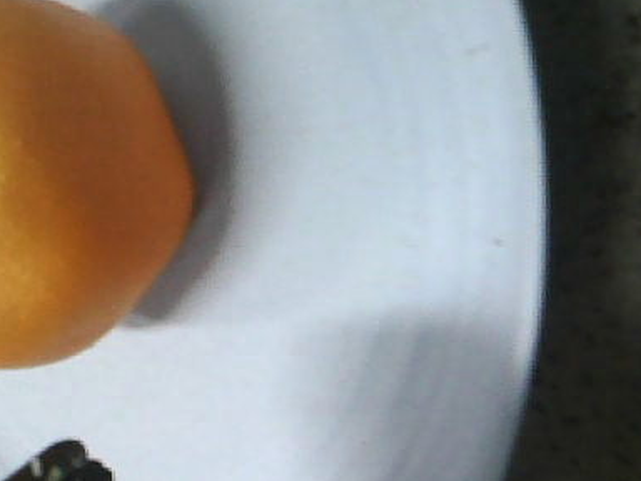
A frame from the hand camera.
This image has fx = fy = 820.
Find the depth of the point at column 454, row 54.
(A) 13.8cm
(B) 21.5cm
A
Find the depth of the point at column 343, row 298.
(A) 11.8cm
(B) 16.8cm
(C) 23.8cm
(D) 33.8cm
B
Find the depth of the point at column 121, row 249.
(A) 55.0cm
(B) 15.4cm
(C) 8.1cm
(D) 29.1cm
B
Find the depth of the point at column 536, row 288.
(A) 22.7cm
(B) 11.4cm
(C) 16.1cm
B
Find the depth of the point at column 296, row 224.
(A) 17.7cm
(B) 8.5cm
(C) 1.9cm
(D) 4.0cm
A
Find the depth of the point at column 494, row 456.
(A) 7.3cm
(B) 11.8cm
B
